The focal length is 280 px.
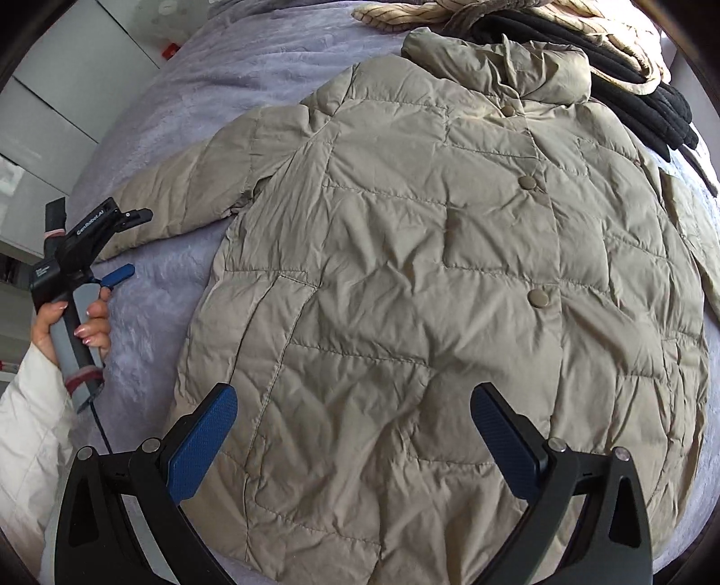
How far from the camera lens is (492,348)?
0.476 feet

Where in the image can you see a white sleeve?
(32, 432)

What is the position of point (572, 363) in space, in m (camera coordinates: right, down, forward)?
(0.147, 0.040, 0.137)

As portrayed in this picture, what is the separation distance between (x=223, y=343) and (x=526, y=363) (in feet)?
0.683

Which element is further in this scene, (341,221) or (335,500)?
(341,221)

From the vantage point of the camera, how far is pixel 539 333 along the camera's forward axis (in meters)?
0.146

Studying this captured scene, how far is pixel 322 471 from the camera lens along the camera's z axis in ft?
0.484

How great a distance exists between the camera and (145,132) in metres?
0.413

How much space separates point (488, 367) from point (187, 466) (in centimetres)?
15.2

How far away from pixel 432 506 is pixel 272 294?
18.4cm

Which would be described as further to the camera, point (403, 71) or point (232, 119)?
point (232, 119)

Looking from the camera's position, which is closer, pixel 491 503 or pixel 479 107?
pixel 491 503

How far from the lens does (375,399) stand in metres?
0.158

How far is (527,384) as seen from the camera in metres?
0.137

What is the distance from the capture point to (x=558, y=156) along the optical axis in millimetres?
184

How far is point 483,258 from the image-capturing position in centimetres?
16.8

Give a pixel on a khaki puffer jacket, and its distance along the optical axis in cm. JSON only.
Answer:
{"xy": [428, 269], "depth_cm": 17.3}

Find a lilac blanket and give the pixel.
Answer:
(189, 90)

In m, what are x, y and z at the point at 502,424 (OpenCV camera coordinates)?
(0.052, 0.042, 0.079)

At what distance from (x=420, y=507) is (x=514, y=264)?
0.167 metres
